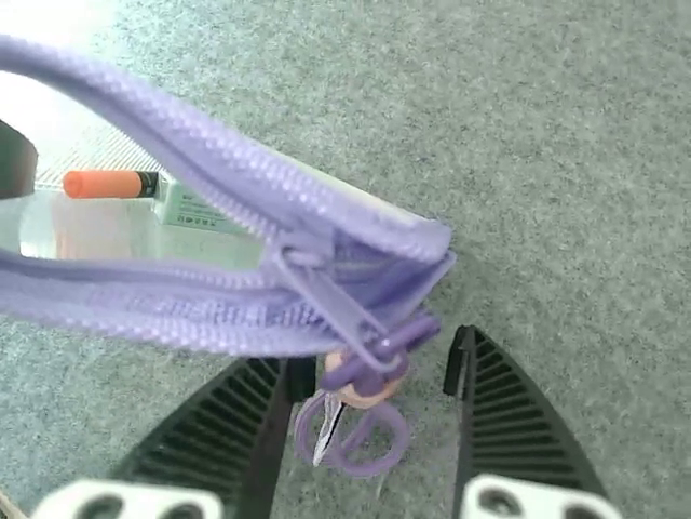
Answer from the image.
the spot at 85,376 depth from viewpoint - 27cm.
the spot at 382,67 depth from viewpoint - 33cm.
the spot at 677,188 depth from viewpoint - 29cm.
the spot at 478,287 depth from viewpoint - 28cm.
the spot at 441,306 depth from viewpoint - 27cm.
the spot at 591,81 depth from viewpoint - 31cm.
the spot at 614,47 distance to camera - 32cm.
